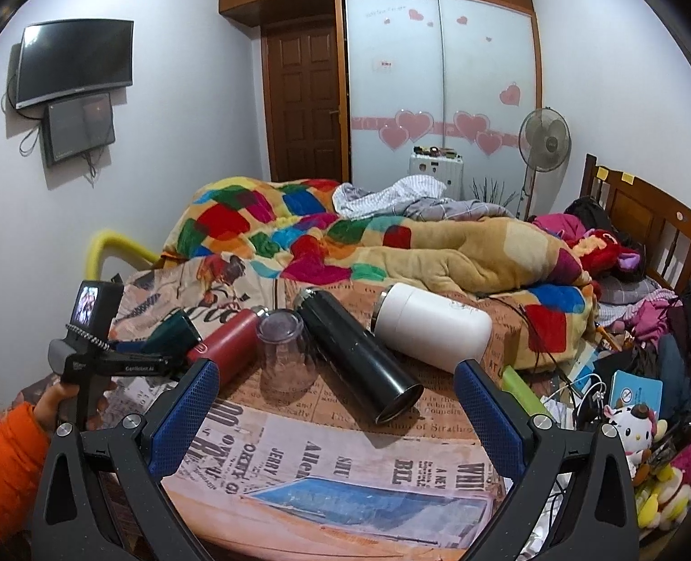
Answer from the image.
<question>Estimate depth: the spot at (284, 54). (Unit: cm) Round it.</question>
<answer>205 cm</answer>
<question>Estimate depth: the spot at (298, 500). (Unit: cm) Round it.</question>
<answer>20 cm</answer>
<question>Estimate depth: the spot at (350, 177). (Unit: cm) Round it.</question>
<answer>209 cm</answer>
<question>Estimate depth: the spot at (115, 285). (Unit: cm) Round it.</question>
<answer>22 cm</answer>
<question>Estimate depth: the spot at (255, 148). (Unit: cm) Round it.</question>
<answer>255 cm</answer>
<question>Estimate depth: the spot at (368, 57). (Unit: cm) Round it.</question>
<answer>156 cm</answer>
